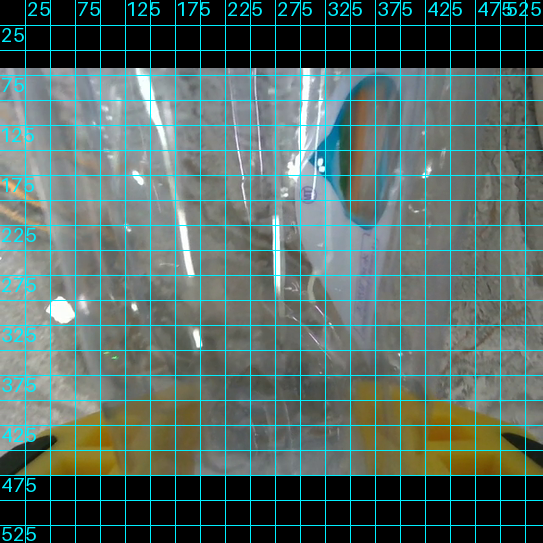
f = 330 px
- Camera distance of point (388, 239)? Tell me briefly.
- Close to 0.097 m.
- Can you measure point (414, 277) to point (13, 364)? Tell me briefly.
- Roughly 0.118 m in a straight line.
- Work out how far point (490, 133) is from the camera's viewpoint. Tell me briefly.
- Around 0.090 m.
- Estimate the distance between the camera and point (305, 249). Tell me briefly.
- Estimated at 0.093 m.
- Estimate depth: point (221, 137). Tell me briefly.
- About 0.077 m.
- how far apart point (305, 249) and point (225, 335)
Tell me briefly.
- Estimated: 0.035 m.
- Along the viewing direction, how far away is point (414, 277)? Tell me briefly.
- Approximately 0.104 m.
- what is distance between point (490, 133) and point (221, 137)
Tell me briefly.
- Just about 0.074 m.
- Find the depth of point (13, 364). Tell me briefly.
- 0.088 m from the camera.
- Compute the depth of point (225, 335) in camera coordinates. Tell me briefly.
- Approximately 0.098 m.
